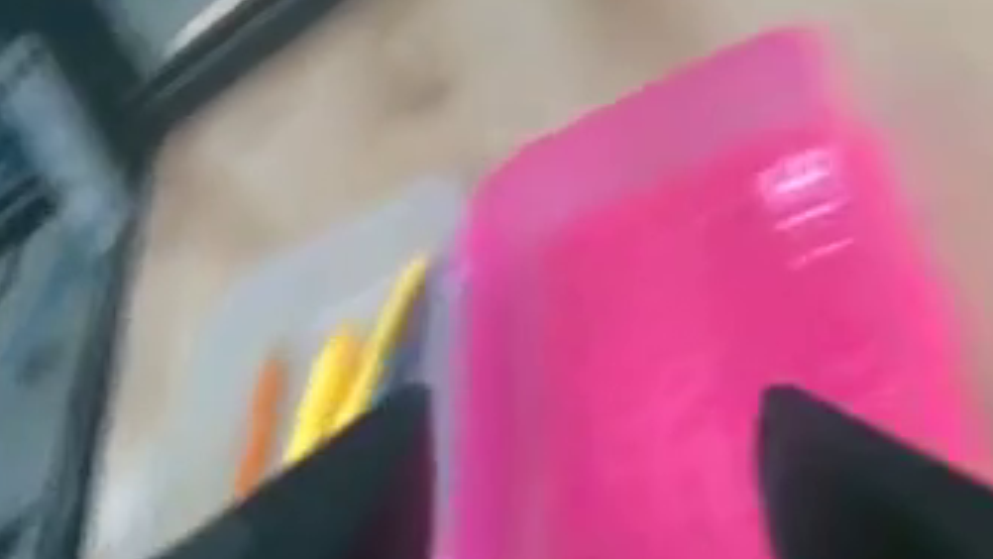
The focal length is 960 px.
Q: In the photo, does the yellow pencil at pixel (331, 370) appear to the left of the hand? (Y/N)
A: Y
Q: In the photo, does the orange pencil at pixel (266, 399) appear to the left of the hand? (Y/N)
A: Y
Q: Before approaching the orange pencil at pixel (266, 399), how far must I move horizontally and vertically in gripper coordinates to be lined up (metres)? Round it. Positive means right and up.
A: -0.12, -0.13
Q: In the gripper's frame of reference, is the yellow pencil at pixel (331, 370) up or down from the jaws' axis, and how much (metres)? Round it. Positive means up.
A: -0.11
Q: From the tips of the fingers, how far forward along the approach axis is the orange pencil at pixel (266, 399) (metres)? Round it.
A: 0.26
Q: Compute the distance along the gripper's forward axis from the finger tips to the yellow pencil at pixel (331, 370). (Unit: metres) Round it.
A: 0.24
